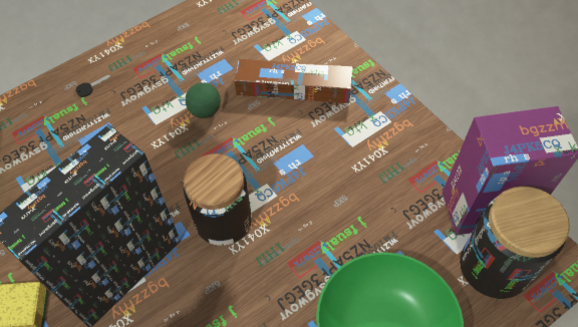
Of point x=463, y=30 and the sponge seen at x=7, y=309, the shallower in depth is the sponge seen at x=7, y=309.
From the camera's viewpoint, the farther of point x=19, y=254 and the box seen at x=293, y=80 is the box seen at x=293, y=80.
As for point x=227, y=209 and point x=29, y=167, the farther away is point x=29, y=167.
From the lens, point x=137, y=281 is about 75.0 centimeters away.
The distance between the lens and point x=364, y=309 is 72.6 centimeters.
The z-distance from the camera to point x=198, y=224 is 74.0 centimeters.
